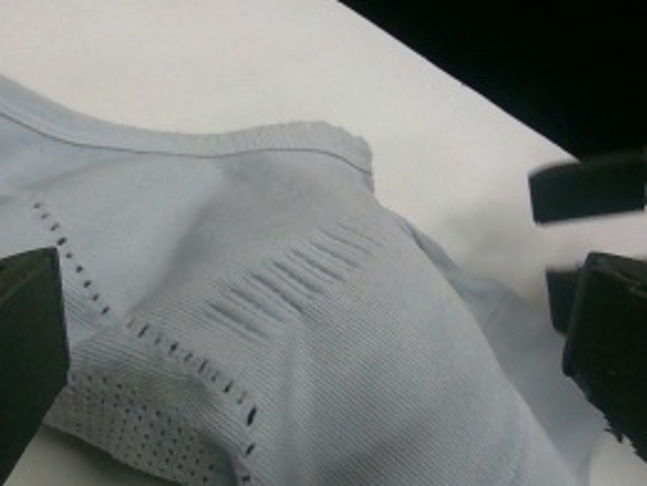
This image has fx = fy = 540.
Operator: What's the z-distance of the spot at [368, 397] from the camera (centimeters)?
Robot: Its depth is about 11.4cm.
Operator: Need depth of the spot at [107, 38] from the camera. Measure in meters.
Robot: The spot at [107, 38] sits about 0.303m away.
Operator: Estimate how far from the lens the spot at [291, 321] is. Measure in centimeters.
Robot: Looks like 11.9cm.
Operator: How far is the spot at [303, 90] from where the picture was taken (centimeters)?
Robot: Its depth is about 33.5cm.
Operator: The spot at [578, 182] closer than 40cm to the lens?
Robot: Yes.
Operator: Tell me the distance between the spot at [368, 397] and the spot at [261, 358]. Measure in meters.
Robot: I get 0.024m.
